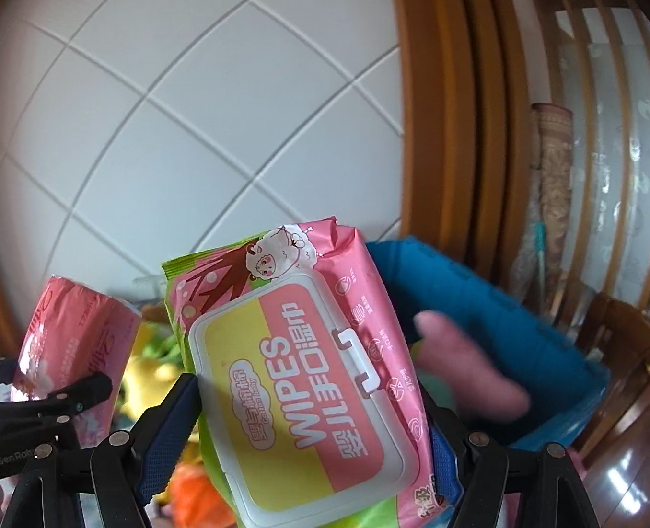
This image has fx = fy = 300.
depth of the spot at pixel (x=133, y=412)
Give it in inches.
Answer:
16.7in
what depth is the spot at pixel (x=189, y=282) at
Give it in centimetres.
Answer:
12.3cm
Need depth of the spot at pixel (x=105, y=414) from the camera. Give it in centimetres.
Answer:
12.7cm
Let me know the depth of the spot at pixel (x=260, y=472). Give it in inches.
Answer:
3.0in
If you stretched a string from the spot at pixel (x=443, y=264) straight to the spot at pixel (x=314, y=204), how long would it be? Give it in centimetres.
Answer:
43.9cm
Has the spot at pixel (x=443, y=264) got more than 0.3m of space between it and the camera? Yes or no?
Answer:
Yes
